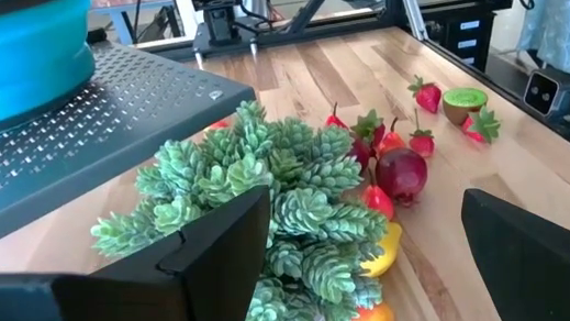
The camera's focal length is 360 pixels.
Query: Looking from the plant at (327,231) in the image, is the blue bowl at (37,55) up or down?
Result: Up.
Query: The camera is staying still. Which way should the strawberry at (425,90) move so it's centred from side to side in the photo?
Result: Left.
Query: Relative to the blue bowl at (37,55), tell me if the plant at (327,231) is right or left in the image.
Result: Right.
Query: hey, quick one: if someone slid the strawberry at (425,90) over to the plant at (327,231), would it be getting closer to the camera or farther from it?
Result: Closer.
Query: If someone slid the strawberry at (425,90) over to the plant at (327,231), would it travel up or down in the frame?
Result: Down.
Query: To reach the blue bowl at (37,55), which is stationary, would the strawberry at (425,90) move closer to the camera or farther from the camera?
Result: Closer.
